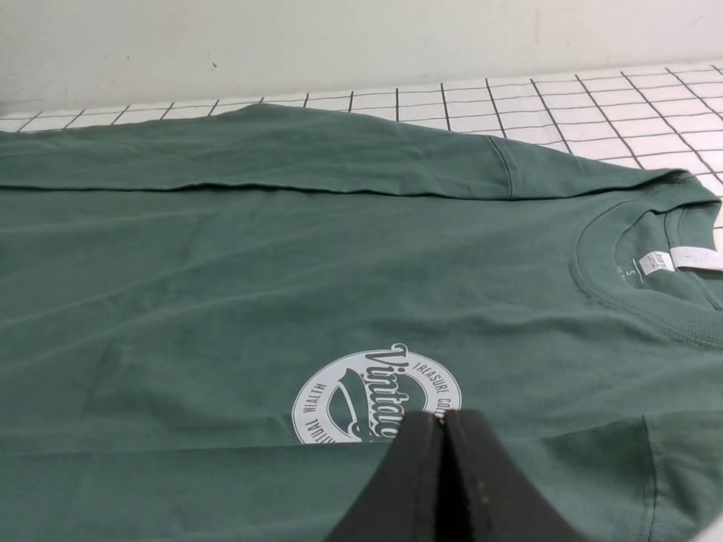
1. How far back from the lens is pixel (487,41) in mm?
Around 739 millimetres.
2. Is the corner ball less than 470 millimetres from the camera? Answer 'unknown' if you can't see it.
unknown
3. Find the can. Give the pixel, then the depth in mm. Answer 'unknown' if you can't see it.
unknown
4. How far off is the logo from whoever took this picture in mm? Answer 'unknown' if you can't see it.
Around 329 millimetres.
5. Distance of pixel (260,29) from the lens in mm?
Around 739 millimetres.
